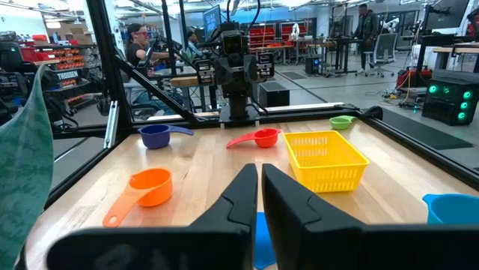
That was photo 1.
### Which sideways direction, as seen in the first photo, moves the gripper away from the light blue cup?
Left

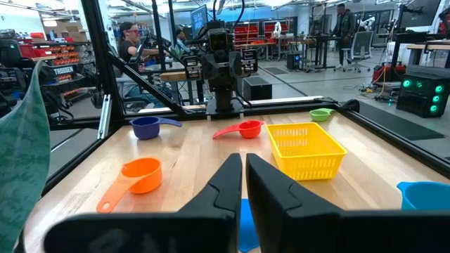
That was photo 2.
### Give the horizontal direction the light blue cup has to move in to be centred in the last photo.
Left

